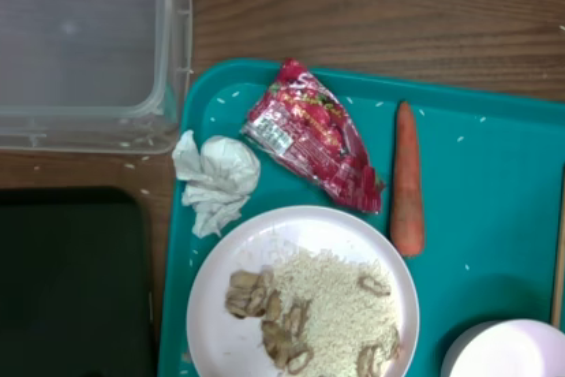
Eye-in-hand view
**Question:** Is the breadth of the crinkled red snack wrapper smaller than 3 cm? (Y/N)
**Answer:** N

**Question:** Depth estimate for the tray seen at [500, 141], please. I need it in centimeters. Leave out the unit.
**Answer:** 39

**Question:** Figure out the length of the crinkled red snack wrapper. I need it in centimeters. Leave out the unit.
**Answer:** 12

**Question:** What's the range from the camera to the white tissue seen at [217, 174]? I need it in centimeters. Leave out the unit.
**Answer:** 33

